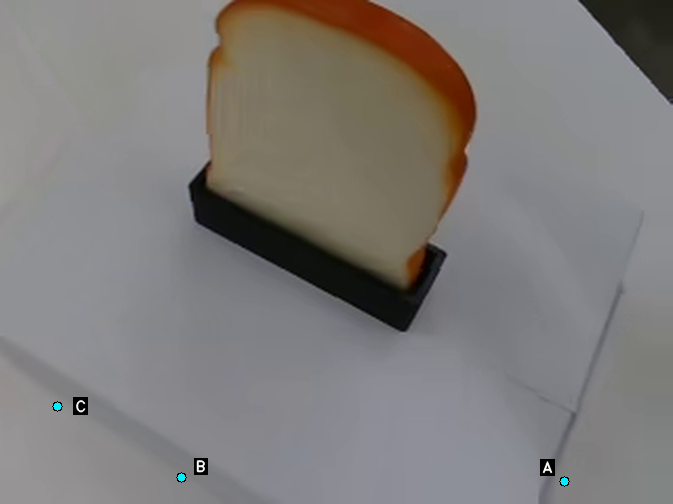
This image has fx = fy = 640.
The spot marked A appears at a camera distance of 13.5 in.
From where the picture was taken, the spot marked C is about 13.2 in away.
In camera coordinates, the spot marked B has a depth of 12.6 in.
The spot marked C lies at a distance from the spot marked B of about 3.0 in.
